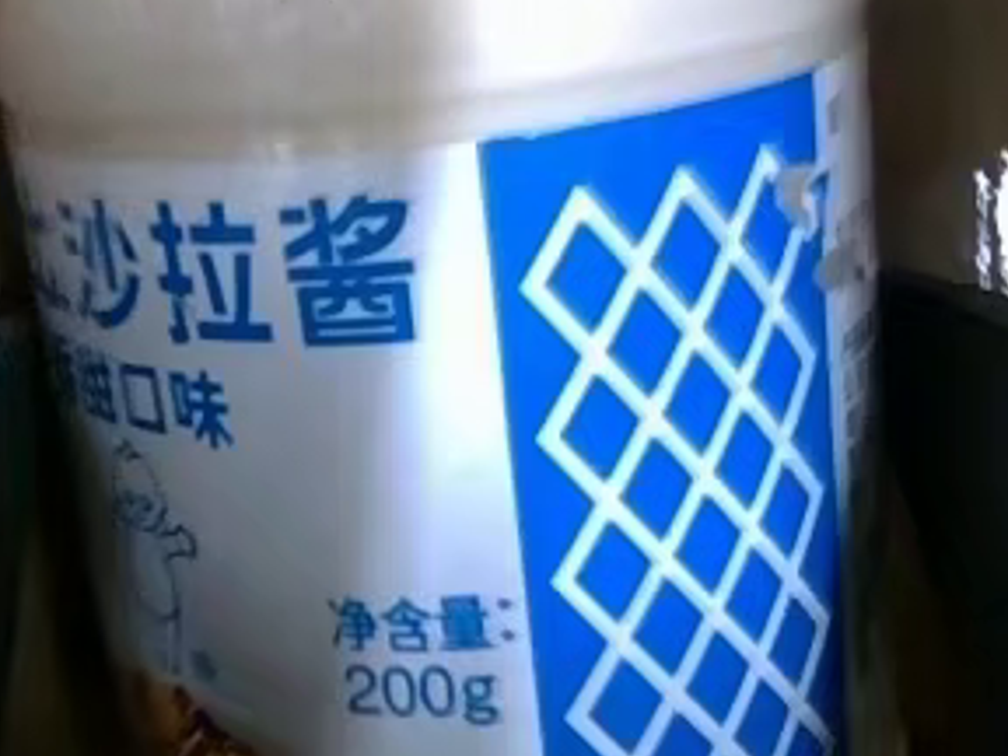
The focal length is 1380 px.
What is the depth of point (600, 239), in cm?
7.1
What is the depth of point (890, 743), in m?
0.089
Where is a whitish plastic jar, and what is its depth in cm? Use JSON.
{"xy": [425, 50], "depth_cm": 6.8}
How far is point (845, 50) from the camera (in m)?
0.079
